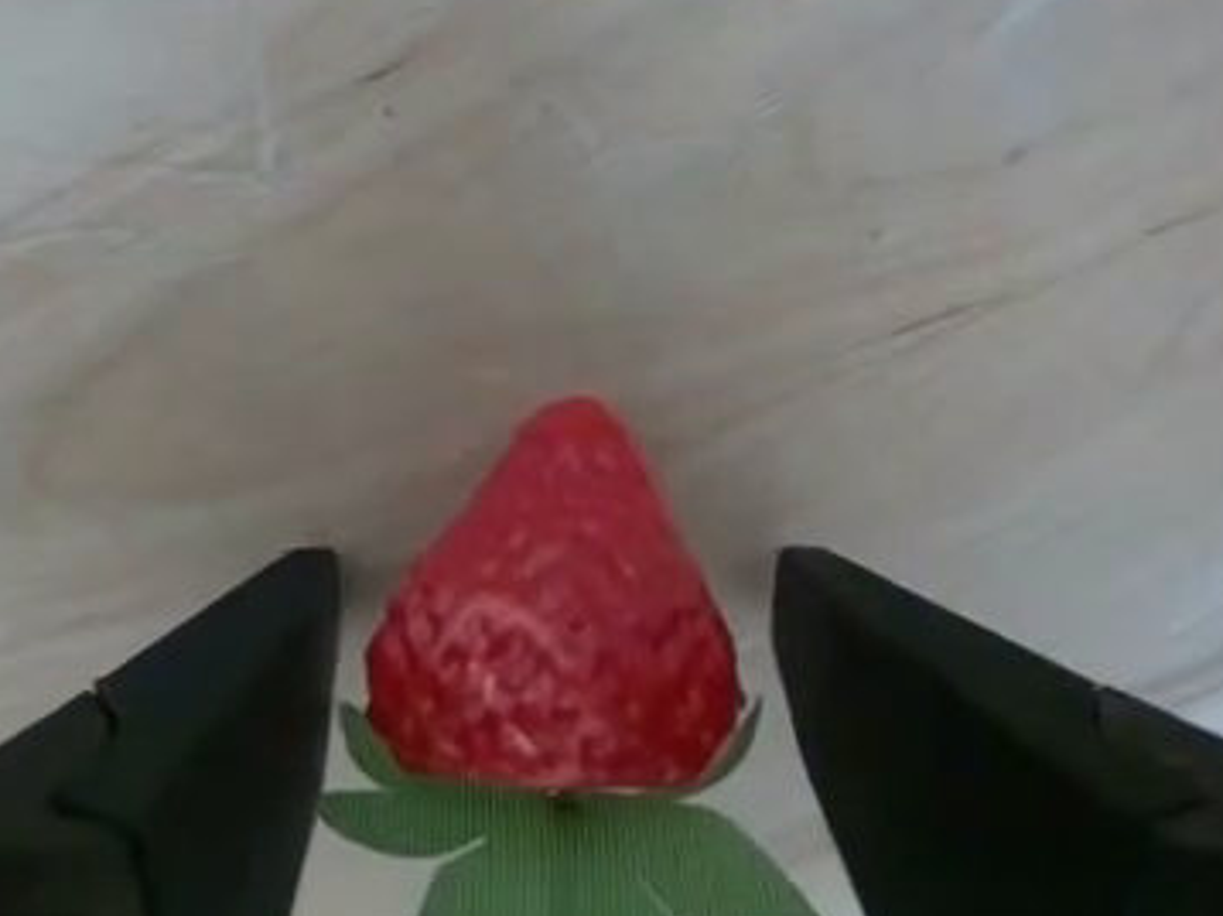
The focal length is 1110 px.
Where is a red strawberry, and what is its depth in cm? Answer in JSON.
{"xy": [548, 661], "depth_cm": 9.1}
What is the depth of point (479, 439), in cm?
10.7
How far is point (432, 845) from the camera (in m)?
0.119
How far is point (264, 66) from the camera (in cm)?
9.7
